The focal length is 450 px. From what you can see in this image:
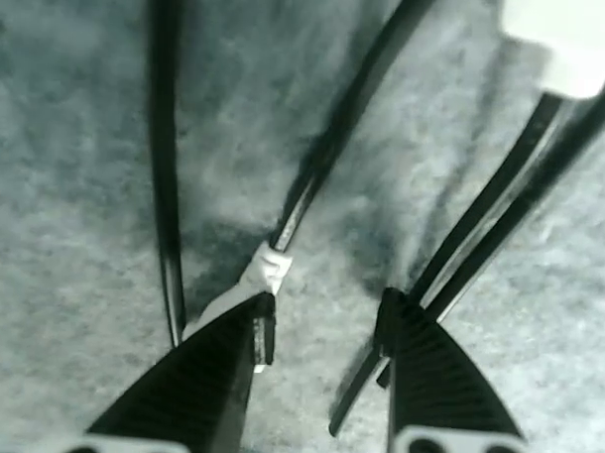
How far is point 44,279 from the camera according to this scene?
0.122 metres

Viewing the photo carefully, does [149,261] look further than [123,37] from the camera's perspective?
Yes

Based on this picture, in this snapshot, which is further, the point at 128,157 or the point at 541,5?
the point at 128,157

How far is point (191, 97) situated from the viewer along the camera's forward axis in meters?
0.092

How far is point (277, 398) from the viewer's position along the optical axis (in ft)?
0.503

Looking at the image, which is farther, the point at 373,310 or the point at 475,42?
the point at 373,310

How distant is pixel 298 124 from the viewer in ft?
0.313

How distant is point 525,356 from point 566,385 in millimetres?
23

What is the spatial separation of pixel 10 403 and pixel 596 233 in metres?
0.191

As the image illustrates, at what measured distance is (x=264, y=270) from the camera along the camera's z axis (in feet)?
0.389

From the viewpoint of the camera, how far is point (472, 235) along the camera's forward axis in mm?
109

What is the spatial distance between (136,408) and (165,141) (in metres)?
0.054

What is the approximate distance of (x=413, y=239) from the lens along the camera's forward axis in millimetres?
113

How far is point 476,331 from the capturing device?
0.132 meters

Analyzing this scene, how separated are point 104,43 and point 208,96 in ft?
0.070

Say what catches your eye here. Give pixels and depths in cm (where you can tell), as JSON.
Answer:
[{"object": "white outlet block", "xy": [566, 29], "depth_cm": 7.0}, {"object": "black cord", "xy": [343, 114]}, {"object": "small white plug", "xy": [270, 272], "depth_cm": 11.9}]

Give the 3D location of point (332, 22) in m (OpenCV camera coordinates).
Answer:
(0.006, -0.039, 0.084)

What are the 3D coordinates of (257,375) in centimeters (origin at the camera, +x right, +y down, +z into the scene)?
(-1.5, 4.8, 14.6)
